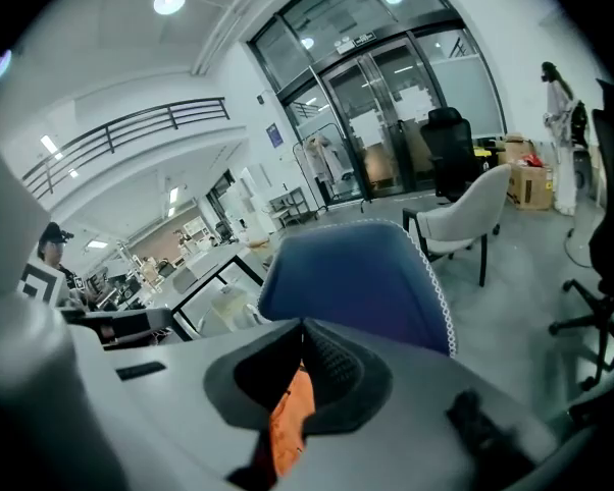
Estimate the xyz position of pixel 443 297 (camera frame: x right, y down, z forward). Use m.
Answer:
(0.196, 0.076, 0.175)

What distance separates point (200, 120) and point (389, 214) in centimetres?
414.3

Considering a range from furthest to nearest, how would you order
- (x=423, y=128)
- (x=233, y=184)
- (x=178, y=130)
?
1. (x=233, y=184)
2. (x=178, y=130)
3. (x=423, y=128)

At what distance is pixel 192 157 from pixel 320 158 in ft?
8.94

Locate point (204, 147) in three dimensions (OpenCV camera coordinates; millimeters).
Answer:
(-1994, -1925, 2372)

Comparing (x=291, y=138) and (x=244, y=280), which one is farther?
(x=291, y=138)

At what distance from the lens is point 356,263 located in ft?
0.89

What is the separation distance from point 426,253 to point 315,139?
255.8 cm

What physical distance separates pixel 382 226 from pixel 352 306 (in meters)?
0.17

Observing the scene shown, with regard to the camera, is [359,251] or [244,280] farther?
[244,280]

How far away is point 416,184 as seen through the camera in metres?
2.19

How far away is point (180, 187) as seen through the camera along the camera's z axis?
10.982 feet

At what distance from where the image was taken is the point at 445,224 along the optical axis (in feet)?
1.53

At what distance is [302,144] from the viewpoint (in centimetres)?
267.6

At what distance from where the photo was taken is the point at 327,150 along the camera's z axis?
7.721 feet

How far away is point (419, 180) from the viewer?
2122mm

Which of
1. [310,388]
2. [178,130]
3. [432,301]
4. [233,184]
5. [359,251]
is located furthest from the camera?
[233,184]

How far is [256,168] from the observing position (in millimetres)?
3313

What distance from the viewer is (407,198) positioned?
222.0 centimetres

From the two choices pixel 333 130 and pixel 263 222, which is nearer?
pixel 333 130

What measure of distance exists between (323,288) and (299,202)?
313.9 centimetres

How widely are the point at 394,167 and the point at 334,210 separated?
141.8 cm

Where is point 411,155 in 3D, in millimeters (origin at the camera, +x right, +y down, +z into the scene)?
(1667, -1434, 1981)
